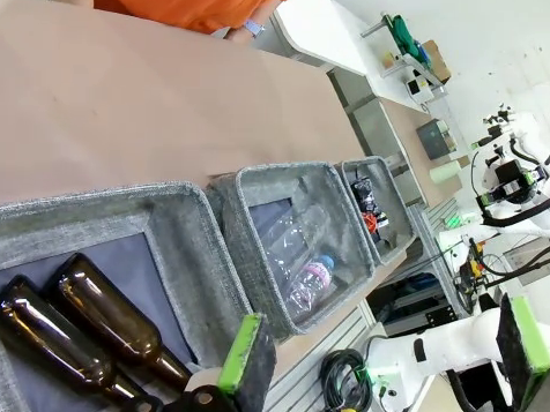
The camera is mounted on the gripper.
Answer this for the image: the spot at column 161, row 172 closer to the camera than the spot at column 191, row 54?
Yes
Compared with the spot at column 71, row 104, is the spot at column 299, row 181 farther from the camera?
Yes
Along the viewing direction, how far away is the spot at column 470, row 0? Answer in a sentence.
I'd say 292.1 cm.
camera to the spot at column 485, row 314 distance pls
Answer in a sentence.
It's 84.6 cm away.
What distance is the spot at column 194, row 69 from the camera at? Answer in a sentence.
The spot at column 194, row 69 sits about 69.3 cm away.
